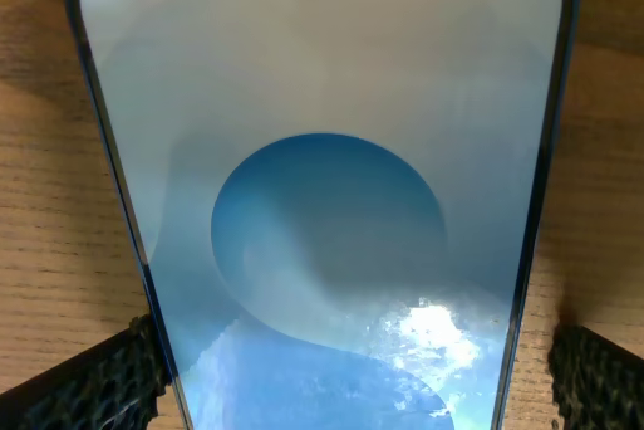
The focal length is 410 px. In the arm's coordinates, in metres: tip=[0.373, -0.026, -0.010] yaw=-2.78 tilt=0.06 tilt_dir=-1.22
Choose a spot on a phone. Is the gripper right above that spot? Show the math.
Phone: at (335, 204)
Spot straight below the gripper: (358, 348)
Gap right in the picture ≈ -0.003 m
Gap up in the picture ≈ 0.040 m
Picture right, in the arm's axes = (cos(yaw), sin(yaw)) = (cos(-2.78), sin(-2.78)) = (-0.935, -0.354)
Picture up, in the arm's axes = (-sin(yaw), cos(yaw)) = (0.354, -0.935)
Move = gap right · picture right + gap up · picture up = -0.003 · (-0.935, -0.354) + 0.040 · (0.354, -0.935) = (0.017, -0.036) m
New position = tip + move = (0.373, -0.026) + (0.017, -0.036) = (0.390, -0.062) m
Length of the move = √(0.017² + (-0.036)²) = 0.040 m
Lined up (within 0.02 m)? 0.040 ≥ 0.02, so no
